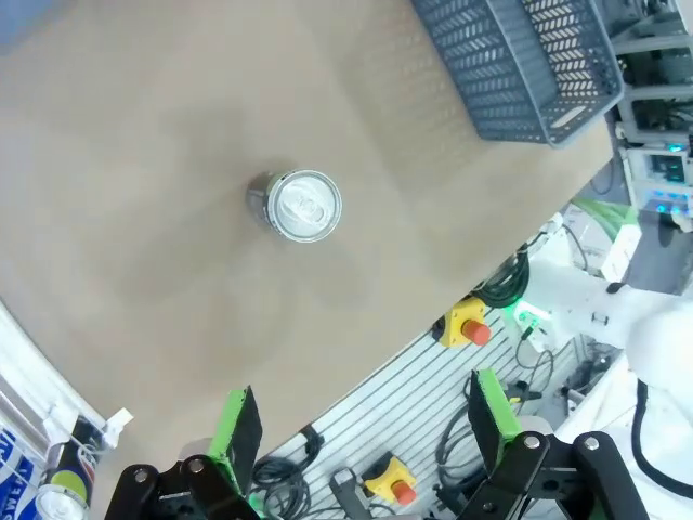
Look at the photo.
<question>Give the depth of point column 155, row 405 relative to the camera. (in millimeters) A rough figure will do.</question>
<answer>399mm.</answer>
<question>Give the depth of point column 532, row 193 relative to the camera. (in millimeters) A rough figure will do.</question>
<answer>420mm.</answer>
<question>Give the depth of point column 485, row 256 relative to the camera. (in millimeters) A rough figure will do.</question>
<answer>433mm.</answer>
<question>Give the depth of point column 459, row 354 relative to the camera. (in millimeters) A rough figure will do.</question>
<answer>641mm.</answer>
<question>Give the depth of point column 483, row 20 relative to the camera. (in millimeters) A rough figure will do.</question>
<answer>271mm.</answer>
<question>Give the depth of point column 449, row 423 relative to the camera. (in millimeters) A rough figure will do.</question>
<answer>685mm.</answer>
